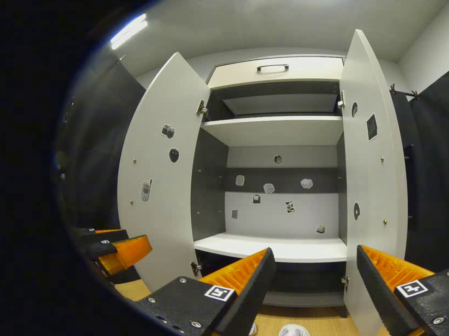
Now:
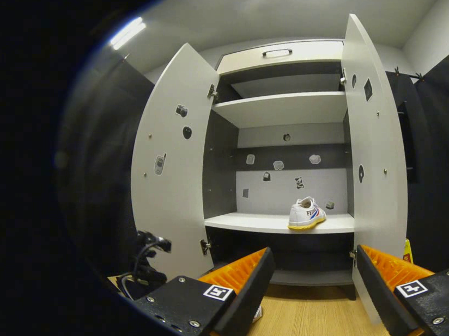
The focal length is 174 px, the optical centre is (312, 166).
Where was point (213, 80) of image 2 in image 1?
[204, 95]
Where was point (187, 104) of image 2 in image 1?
[174, 123]
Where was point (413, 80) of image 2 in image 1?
[408, 98]
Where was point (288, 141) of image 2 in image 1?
[279, 163]
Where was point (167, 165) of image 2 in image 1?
[153, 191]
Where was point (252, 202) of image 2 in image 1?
[241, 223]
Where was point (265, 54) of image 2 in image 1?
[260, 68]
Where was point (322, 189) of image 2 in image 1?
[313, 213]
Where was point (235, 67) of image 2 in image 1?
[227, 82]
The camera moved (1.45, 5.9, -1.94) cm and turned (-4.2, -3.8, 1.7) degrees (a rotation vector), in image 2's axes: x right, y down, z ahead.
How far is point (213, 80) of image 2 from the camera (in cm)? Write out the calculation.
In image 1: (204, 95)
Lens distortion: too large to triangulate
Estimated depth ≈ 48.4 cm
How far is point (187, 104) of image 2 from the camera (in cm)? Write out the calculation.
In image 1: (174, 123)
Lens distortion: too large to triangulate
Estimated depth ≈ 37.9 cm
